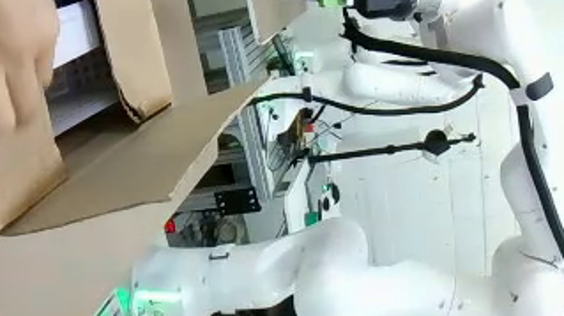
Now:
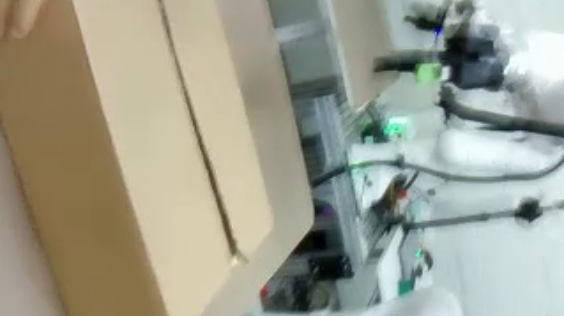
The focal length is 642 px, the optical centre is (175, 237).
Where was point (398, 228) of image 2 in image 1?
[305, 161]
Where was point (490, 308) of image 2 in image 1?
[397, 239]
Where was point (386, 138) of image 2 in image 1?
[292, 71]
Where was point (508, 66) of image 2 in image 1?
out of view
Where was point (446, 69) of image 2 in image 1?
out of view
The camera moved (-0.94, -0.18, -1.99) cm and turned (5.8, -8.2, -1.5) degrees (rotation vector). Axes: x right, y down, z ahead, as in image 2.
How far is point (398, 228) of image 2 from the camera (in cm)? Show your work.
Same point in image 1: (305, 161)
Lens distortion: too large to triangulate
Depth ≈ 236.6 cm
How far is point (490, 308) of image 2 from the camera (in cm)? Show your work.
Same point in image 1: (397, 239)
Lens distortion: too large to triangulate
Depth ≈ 346.1 cm
